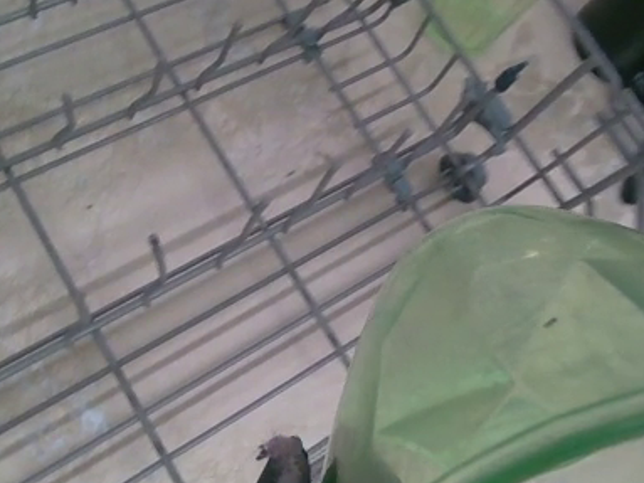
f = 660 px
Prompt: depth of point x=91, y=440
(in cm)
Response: I'd say 35.4 cm.

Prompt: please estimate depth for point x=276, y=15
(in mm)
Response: Roughly 467 mm from the viewpoint.

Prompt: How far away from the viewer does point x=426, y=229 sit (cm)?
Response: Looks like 41.8 cm.

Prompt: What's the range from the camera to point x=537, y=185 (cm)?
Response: Estimated at 47.3 cm.

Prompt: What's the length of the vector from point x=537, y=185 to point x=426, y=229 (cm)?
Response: Around 10.9 cm.

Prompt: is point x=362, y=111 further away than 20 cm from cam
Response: Yes

